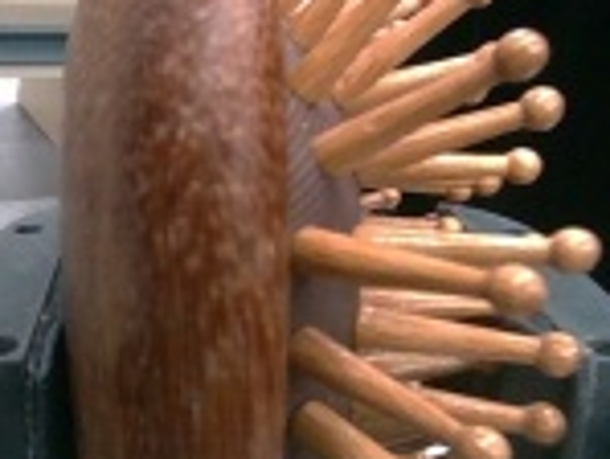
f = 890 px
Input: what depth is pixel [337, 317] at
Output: 9.0 cm
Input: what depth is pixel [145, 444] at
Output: 6.8 cm
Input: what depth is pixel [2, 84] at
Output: 208.1 cm
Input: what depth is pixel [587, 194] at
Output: 140.7 cm
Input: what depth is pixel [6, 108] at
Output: 198.2 cm
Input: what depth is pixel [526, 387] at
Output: 9.0 cm
